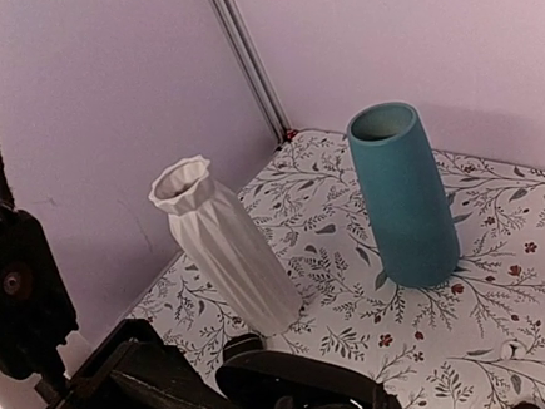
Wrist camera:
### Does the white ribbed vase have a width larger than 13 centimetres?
no

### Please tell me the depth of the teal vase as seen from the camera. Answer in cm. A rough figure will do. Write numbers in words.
forty-one centimetres

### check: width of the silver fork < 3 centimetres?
not in the image

